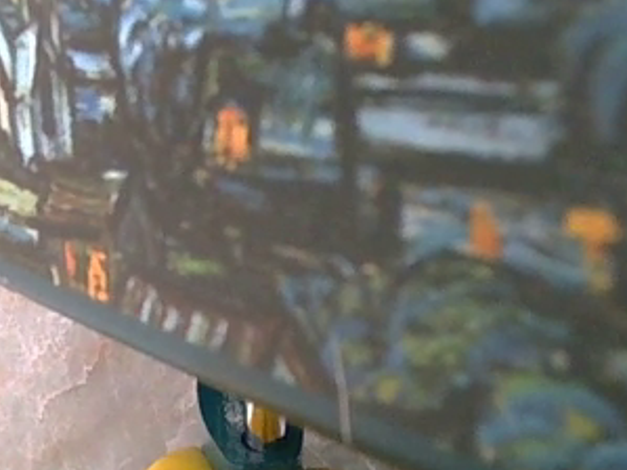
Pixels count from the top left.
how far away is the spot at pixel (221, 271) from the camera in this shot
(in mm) 61
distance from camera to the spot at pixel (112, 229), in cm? 7
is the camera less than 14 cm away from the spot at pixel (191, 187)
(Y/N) Y
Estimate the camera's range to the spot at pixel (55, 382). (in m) 0.28
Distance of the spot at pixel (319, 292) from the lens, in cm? 6
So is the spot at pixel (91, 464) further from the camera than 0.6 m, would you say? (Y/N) N
